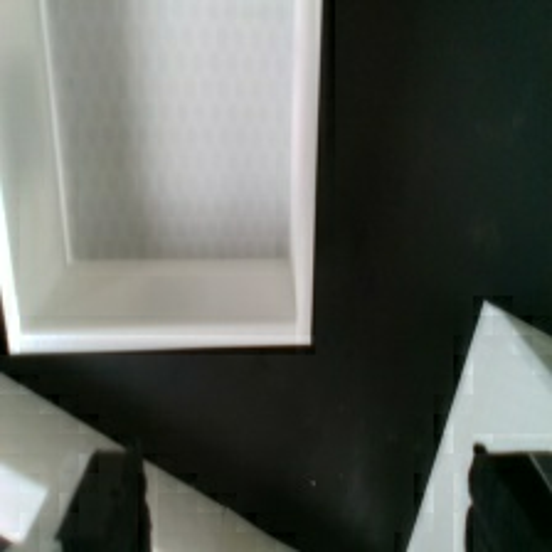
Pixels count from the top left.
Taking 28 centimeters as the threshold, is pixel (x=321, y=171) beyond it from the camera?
No.
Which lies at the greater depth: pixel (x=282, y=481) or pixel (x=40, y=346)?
Pixel (x=282, y=481).
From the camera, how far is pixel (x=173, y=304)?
14.9 centimeters.
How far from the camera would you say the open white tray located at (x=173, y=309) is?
14.6 centimeters.
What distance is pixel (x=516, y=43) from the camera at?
16.7 centimeters.
